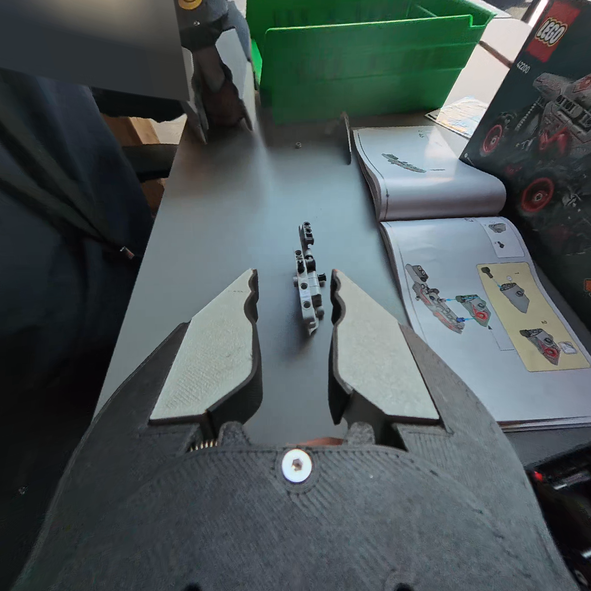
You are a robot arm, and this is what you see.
(1) What distance is pixel (x=579, y=440) from the camera at?
1: 52.8 cm
2: 16.0 cm
3: 29.1 cm
Solution: 2: 16.0 cm
(2) Estimate depth: pixel (x=253, y=356).
1: 5.0 cm
2: 12.4 cm
3: 7.9 cm
Solution: 3: 7.9 cm
(3) camera distance: pixel (x=539, y=547) less than pixel (x=285, y=429)?
1: Yes
2: No
Solution: 1: Yes
(4) Could you tell me how far apart pixel (x=539, y=547) and pixel (x=285, y=429) really are?
1: 6.4 cm
2: 3.0 cm
3: 13.8 cm
4: 1.4 cm
Solution: 3: 13.8 cm
(5) Which one's further back, pixel (x=362, y=335) or pixel (x=200, y=508)?
1: pixel (x=362, y=335)
2: pixel (x=200, y=508)
Solution: 1: pixel (x=362, y=335)
(6) Let me know the depth of pixel (x=526, y=13).
1: 96.9 cm
2: 59.2 cm
Solution: 1: 96.9 cm
(7) Give the 3D distance separating pixel (x=362, y=335) and pixel (x=200, y=508).
1: 6.5 cm
2: 9.9 cm
Solution: 1: 6.5 cm
